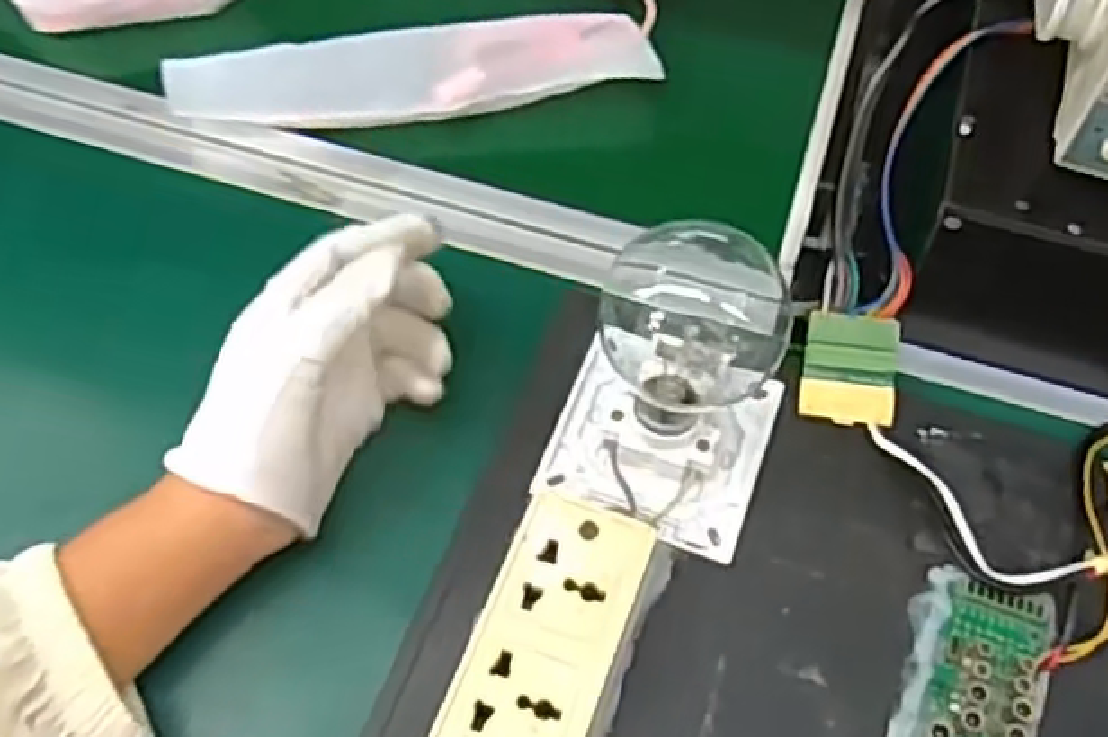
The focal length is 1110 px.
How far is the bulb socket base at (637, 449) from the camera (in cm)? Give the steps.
Endpoints: (562, 409), (759, 474)
Real size ≈ 8.7 cm
Apparent size = √((759 - 562)² + (474 - 409)²) = 207 px
Distance = focal length × real size / apparent size = 1110 × 8.7 / 207 = 46.7 cm
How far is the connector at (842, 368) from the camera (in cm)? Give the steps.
Endpoints: (848, 313), (848, 426)
Real size ≈ 5.0 cm
Apparent size = 426 - 313 = 113 px
Distance = focal length × real size / apparent size = 1110 × 5.0 / 113 = 49.1 cm
